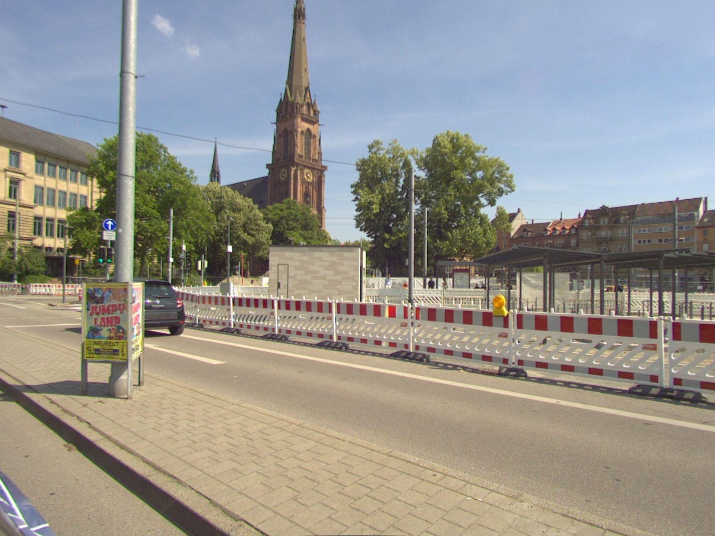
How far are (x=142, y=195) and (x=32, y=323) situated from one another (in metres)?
44.9

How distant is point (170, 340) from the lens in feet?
37.1

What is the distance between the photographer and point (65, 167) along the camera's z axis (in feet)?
225

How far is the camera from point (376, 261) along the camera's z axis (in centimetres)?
5966

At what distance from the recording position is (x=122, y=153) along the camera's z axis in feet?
16.5

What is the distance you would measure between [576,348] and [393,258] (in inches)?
1970

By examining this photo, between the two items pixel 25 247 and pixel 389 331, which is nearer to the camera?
pixel 389 331

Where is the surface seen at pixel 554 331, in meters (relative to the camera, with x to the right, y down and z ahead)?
(3.20, 1.00, 7.23)

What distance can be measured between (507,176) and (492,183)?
205 centimetres

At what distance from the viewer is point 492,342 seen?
36.6ft

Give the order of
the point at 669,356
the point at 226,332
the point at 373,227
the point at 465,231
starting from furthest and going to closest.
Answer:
1. the point at 373,227
2. the point at 465,231
3. the point at 226,332
4. the point at 669,356

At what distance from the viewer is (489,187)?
5681cm

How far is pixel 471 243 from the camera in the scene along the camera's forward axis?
5302 cm

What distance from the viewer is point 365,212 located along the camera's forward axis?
57.2 meters

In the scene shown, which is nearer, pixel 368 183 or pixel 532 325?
pixel 532 325

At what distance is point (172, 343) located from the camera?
10.7 m

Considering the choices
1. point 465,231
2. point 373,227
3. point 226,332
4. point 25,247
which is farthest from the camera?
point 25,247

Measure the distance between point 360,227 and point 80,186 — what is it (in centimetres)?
4664

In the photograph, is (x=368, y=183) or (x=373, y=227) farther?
(x=368, y=183)

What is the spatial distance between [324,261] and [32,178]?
6503 cm

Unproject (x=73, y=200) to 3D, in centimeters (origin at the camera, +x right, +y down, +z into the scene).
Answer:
(-4473, -1030, 7008)

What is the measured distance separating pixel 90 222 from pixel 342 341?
5728 centimetres

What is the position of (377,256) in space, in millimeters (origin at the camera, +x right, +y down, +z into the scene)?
(2680, -1463, 59738)
